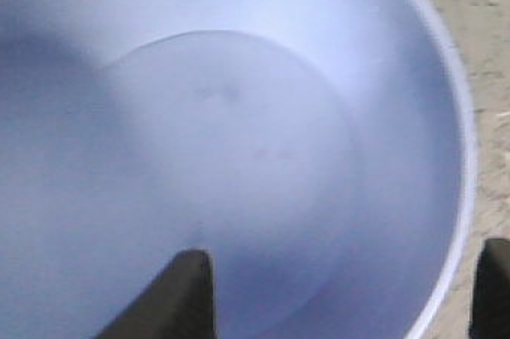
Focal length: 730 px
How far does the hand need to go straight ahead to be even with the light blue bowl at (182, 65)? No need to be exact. 0.15 metres
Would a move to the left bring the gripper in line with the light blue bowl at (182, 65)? yes
